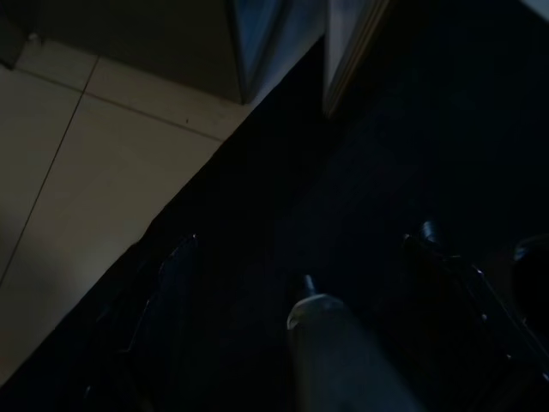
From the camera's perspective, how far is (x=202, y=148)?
2.314ft

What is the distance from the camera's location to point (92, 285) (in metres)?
0.667

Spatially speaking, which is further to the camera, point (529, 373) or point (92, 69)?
point (92, 69)

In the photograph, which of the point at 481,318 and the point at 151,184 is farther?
the point at 151,184

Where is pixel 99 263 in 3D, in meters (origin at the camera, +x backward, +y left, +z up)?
(-0.669, 0.352, -0.115)

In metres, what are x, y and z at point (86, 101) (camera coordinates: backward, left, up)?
(-0.742, 0.419, 0.217)

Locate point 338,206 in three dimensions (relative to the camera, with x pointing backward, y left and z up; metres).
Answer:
(-0.678, -0.106, -0.005)

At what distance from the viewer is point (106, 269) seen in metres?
0.671

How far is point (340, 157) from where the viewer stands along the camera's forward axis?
0.692 m

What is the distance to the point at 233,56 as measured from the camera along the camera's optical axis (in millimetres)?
581

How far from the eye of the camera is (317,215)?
2.215 feet

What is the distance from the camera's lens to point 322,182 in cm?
68.3

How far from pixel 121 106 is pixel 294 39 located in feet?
1.281

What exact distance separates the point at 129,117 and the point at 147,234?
0.255 metres

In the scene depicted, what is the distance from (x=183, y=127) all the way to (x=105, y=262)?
1.002 feet

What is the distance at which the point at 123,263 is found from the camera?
2.189ft

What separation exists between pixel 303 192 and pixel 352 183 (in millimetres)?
96

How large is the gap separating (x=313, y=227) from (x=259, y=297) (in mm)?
166

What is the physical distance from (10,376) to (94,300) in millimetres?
191

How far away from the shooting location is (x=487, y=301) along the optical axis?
77 mm
